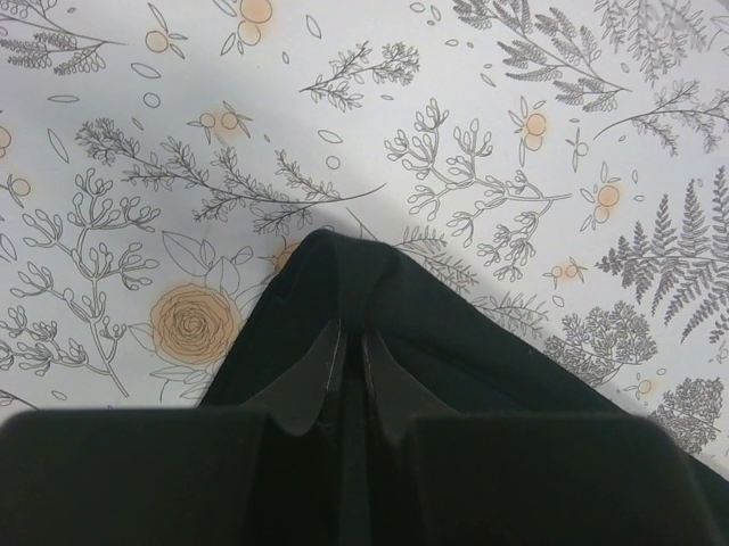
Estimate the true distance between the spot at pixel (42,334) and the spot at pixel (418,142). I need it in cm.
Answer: about 18.9 centimeters
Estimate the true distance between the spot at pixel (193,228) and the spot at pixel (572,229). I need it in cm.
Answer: about 18.9 centimeters
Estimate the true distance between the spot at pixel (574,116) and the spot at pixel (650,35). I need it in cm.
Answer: about 5.4 centimeters
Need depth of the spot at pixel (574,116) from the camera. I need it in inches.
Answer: about 8.6 inches
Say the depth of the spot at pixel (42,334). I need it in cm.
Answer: about 19.4 centimeters
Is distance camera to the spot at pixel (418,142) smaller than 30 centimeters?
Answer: yes
